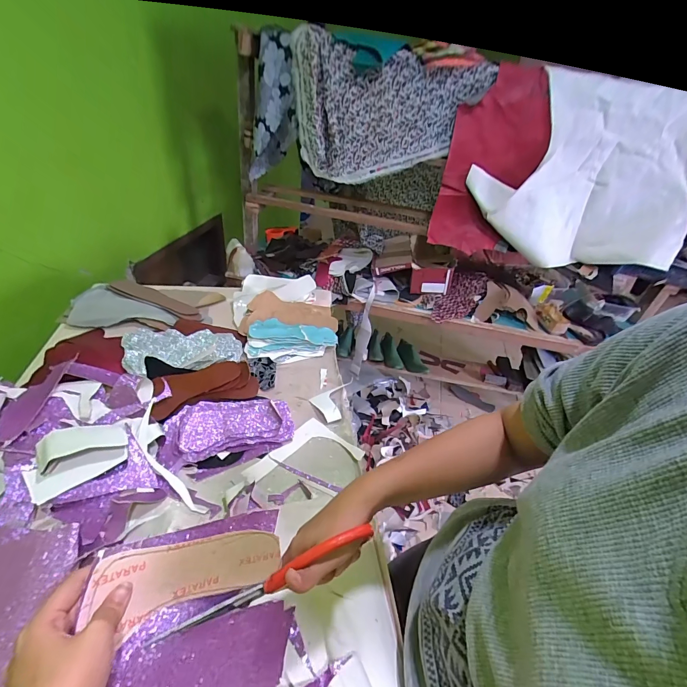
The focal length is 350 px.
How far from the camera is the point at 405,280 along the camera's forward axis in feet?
4.521

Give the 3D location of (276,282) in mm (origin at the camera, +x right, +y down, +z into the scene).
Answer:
(-182, -164, 952)

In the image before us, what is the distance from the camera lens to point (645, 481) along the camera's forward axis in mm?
195

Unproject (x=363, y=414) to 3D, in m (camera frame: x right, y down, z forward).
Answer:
(0.097, 0.339, 1.676)

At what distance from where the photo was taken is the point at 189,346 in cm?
73.1

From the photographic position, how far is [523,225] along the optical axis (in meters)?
1.118

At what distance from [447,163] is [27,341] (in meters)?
1.351

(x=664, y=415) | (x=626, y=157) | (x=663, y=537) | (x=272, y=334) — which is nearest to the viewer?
(x=663, y=537)

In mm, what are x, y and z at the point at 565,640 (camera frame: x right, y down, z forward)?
(125, 168, 199)

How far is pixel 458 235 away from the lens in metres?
1.225

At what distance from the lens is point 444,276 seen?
1290mm

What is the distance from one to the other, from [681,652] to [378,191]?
59.61 inches

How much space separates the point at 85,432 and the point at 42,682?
36.8 centimetres

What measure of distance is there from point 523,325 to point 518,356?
112.3 cm

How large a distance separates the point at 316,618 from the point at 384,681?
0.305 feet

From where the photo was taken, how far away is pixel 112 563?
295 mm

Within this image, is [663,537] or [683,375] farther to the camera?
[683,375]

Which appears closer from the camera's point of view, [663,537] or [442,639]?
[663,537]

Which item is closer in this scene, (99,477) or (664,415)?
(664,415)

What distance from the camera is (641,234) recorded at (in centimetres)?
109.0

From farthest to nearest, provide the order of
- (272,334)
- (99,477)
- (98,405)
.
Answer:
(272,334) → (98,405) → (99,477)

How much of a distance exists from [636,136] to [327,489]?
1287mm

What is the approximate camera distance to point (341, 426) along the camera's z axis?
657 mm
